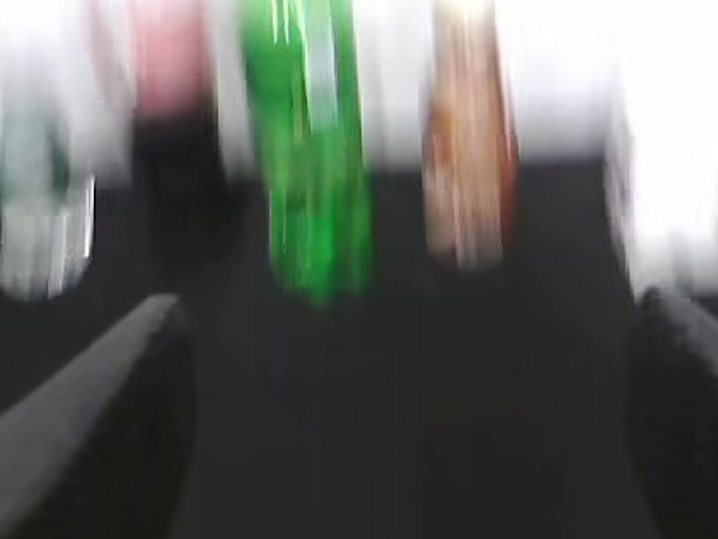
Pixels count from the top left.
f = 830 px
Question: Looking at this photo, is pixel (x=471, y=9) or pixel (x=408, y=473) farther from where the picture was taken?
Answer: Pixel (x=471, y=9)

Question: How far from the camera would you say pixel (x=367, y=7) is?
Answer: 629 millimetres

Question: am i right that pixel (x=217, y=476) is further from camera than pixel (x=541, y=103)
Reply YES or NO.
Answer: NO

